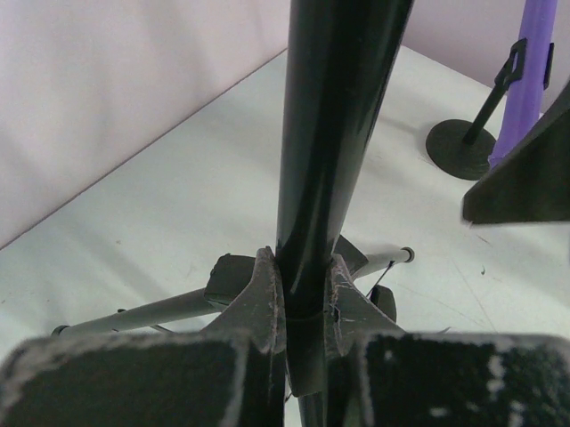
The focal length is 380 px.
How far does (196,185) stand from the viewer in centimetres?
49.5

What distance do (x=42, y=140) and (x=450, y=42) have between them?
66.9cm

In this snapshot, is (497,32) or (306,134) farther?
(497,32)

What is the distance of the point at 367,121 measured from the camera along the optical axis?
0.065 m

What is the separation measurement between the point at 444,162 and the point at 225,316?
0.520 meters

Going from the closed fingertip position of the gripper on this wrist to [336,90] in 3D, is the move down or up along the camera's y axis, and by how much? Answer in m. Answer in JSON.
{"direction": "up", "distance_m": 0.037}

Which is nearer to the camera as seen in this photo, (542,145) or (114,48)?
(542,145)

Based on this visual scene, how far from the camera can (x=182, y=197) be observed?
485 millimetres

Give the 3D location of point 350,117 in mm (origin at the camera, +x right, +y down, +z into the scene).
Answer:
(11, -16, 62)

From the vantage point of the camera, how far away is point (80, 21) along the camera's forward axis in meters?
0.372

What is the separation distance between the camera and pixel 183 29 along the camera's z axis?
471 millimetres

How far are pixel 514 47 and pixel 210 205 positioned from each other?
389 mm

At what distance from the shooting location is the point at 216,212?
1.560ft

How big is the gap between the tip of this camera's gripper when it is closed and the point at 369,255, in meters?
0.315

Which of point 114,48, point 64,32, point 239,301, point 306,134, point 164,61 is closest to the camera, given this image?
point 306,134

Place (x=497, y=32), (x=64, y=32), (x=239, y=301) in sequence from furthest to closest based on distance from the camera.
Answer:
(x=497, y=32) → (x=64, y=32) → (x=239, y=301)

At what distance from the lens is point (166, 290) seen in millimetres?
418

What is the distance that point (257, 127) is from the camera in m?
0.558

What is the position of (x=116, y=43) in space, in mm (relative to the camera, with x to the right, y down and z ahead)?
(-175, -178, 411)

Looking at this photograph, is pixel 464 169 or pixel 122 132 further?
pixel 464 169

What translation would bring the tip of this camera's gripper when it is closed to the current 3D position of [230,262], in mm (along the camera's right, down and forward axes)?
(-34, 3, 19)

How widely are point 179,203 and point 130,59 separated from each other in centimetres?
16.9

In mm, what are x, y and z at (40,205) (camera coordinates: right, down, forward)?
(-271, -9, 445)

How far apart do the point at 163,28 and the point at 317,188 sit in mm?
448

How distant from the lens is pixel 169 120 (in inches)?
21.13

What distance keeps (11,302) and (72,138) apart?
0.589ft

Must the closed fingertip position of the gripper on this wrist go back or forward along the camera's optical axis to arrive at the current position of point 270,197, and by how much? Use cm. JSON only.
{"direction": "forward", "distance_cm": 34.4}
